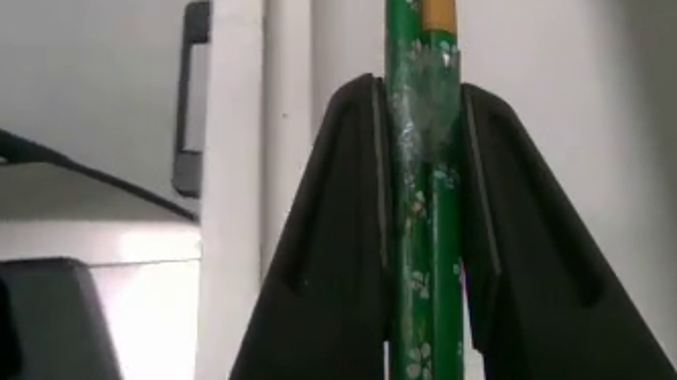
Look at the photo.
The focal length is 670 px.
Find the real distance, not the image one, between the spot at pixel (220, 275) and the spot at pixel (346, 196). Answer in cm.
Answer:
9.5 cm
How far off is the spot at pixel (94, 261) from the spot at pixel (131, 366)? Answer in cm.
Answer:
8.3 cm
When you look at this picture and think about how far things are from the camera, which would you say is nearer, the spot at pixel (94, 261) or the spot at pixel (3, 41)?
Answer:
The spot at pixel (94, 261)
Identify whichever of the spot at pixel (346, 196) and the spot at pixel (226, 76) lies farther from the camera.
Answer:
The spot at pixel (226, 76)
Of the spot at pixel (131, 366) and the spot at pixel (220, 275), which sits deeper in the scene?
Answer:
The spot at pixel (131, 366)
